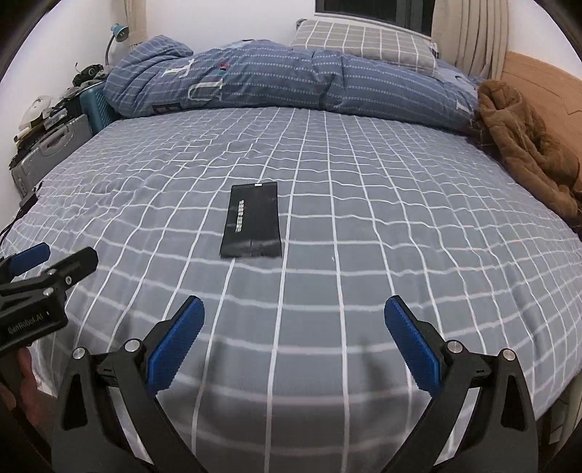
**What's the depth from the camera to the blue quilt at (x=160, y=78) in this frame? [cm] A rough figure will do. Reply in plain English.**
Looking through the camera, the blue quilt at (x=160, y=78) is about 60 cm away.

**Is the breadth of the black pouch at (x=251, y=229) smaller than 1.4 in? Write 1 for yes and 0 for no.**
0

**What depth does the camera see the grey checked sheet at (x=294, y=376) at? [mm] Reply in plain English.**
From where the picture was taken, the grey checked sheet at (x=294, y=376) is about 130 mm away.

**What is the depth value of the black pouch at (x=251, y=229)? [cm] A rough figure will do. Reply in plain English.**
From the lens, the black pouch at (x=251, y=229) is about 23 cm away.

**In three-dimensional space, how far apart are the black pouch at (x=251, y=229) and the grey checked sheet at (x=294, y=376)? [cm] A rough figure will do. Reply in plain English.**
The black pouch at (x=251, y=229) and the grey checked sheet at (x=294, y=376) are 15 cm apart.

